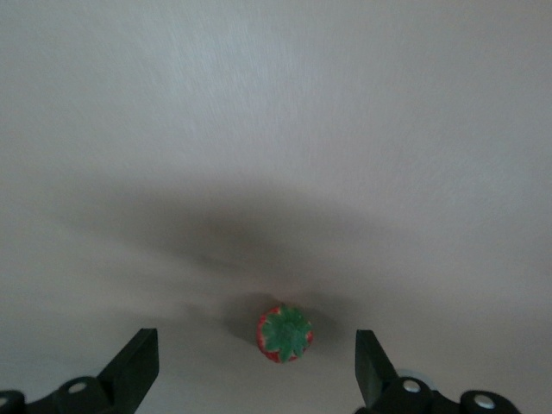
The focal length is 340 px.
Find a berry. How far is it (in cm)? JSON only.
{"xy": [285, 333], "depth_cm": 18.7}
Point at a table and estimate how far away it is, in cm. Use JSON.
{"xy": [258, 128], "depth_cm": 18.3}
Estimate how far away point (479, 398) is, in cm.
9.7
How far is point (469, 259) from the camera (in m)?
0.213
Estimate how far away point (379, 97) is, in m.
0.187
